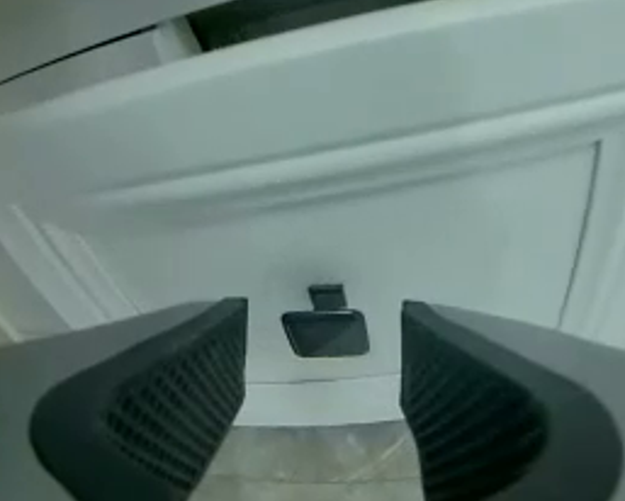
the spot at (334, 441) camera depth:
64.7 cm
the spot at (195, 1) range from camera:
24.4 cm
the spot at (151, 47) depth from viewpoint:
27.7 cm
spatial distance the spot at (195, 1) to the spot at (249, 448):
69.8 cm
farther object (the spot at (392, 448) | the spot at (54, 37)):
The spot at (392, 448)
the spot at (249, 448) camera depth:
66.8 cm
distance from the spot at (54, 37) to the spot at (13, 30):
5.4 cm
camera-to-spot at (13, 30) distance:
26.1 cm
